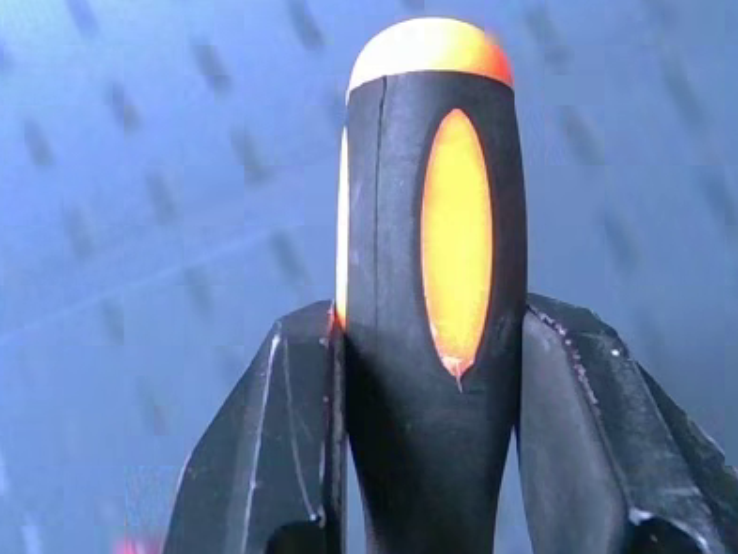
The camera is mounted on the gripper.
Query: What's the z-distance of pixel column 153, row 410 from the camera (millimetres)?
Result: 189 mm
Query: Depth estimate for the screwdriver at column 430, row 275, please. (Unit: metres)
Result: 0.085 m
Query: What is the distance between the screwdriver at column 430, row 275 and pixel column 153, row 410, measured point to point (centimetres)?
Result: 12.6 cm
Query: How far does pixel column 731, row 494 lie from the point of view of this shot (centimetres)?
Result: 6.4 cm
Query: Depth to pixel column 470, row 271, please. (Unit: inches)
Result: 3.4 in
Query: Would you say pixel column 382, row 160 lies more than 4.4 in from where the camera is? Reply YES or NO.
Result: NO
